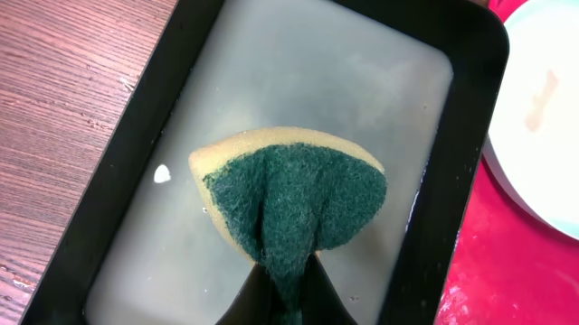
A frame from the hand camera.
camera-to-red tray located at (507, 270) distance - 201 mm
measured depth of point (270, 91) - 195 mm
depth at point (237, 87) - 193 mm
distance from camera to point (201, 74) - 191 mm
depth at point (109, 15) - 189 mm
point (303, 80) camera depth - 199 mm
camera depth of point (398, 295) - 181 mm
